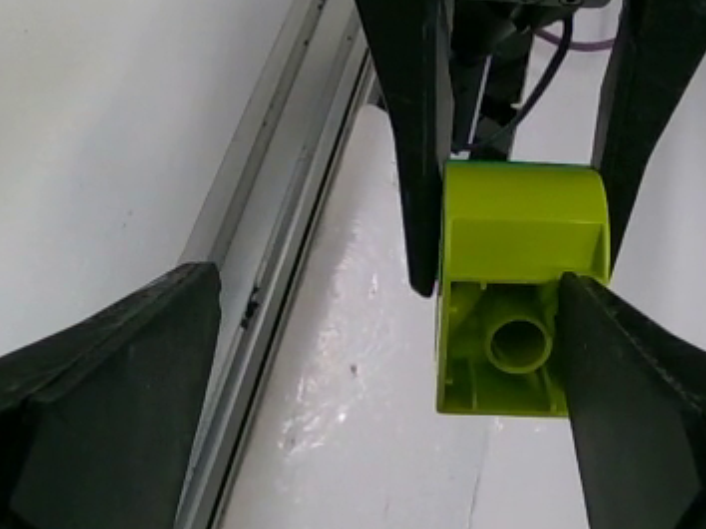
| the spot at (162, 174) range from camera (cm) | 43 |
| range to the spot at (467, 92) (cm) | 54 |
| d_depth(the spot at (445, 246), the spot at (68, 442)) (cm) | 6 |
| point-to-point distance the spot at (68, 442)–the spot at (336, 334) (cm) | 36 |
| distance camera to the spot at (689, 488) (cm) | 8 |
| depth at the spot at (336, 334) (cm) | 45 |
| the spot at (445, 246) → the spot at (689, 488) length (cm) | 8 |
